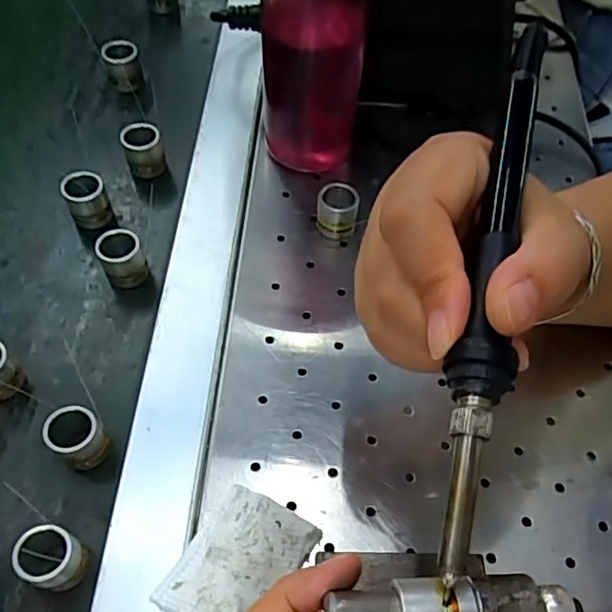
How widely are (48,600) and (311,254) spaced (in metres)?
0.239

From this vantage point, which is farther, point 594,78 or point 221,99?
point 594,78

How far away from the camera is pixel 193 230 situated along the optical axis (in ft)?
1.227

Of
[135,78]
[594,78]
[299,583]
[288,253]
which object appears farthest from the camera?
[594,78]

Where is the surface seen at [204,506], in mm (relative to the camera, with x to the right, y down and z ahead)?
(-49, 98, 261)

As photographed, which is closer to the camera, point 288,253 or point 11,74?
point 288,253

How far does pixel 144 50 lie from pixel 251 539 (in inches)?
18.53

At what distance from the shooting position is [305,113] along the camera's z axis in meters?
0.416

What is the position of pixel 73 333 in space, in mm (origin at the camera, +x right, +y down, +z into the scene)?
(-130, 21, 332)

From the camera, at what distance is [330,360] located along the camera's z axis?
0.316 meters

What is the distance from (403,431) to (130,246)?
0.188 meters

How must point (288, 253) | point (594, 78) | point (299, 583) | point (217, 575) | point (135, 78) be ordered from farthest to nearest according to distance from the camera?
point (594, 78), point (135, 78), point (288, 253), point (217, 575), point (299, 583)

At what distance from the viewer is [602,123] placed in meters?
0.974

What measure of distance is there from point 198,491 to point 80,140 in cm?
28.7

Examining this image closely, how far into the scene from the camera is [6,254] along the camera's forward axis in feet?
1.218

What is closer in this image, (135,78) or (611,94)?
(135,78)

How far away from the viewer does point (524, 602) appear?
14.7 centimetres

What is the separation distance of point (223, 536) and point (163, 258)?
0.183 m

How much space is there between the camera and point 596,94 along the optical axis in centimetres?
93.5

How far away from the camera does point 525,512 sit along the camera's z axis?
0.865ft

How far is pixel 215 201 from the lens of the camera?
0.394 metres

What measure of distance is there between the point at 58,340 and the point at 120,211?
10.2 centimetres

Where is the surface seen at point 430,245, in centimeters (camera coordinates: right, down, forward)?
(3.8, -1.5, 17.8)
